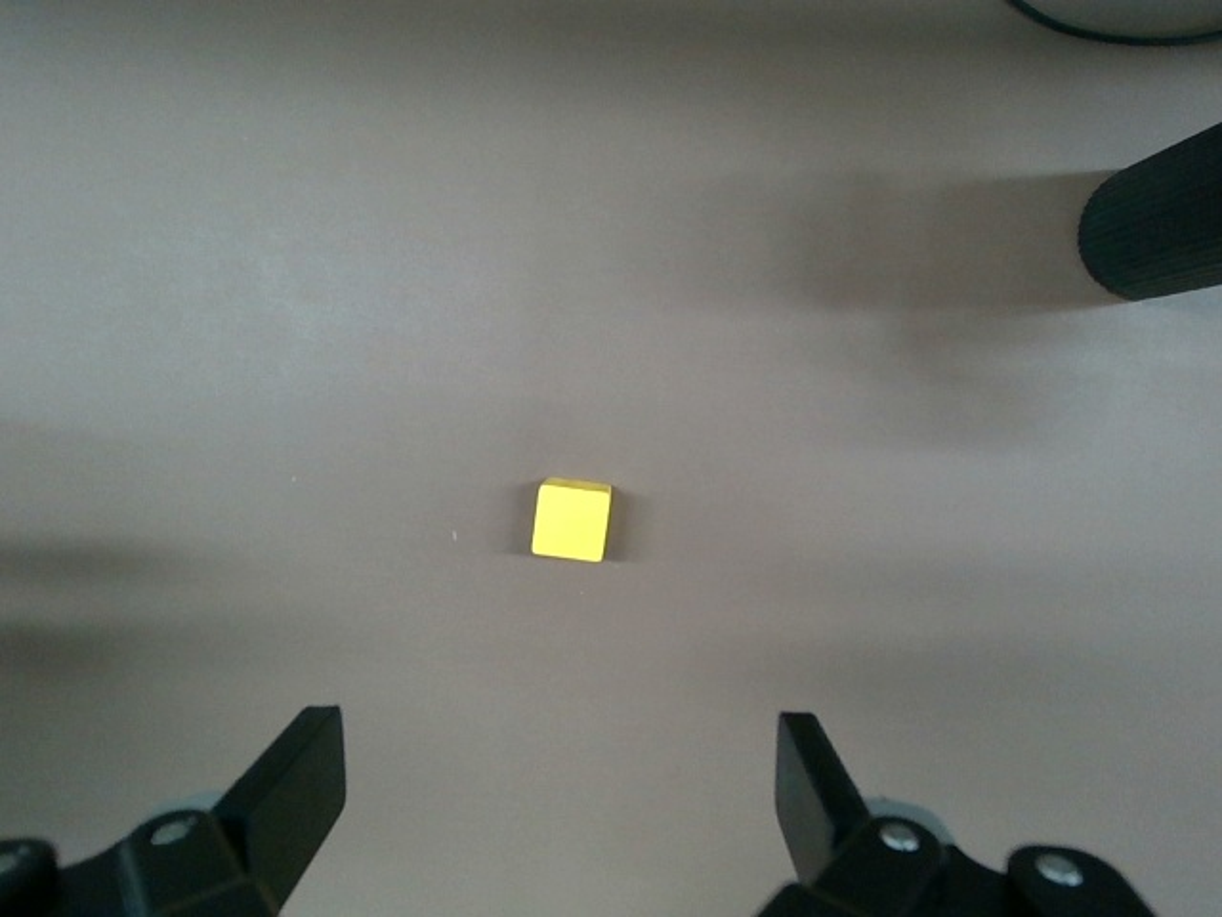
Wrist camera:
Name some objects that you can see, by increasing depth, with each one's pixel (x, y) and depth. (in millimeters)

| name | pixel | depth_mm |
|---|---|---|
| black cylinder | [1154, 228] | 452 |
| yellow cube | [571, 522] | 516 |

